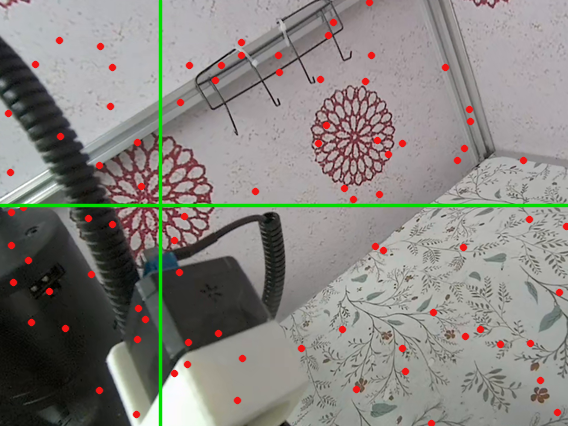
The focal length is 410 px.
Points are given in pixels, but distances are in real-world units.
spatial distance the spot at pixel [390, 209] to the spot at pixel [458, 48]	31.2 centimetres
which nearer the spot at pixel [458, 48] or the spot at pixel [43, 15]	the spot at pixel [43, 15]
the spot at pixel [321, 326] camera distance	63.0 centimetres
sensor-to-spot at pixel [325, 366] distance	55.6 centimetres
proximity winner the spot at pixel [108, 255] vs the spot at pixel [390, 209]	the spot at pixel [108, 255]
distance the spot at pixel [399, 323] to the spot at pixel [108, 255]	48.5 centimetres
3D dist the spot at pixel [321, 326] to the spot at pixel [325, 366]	8.1 centimetres
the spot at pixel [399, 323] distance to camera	53.8 centimetres
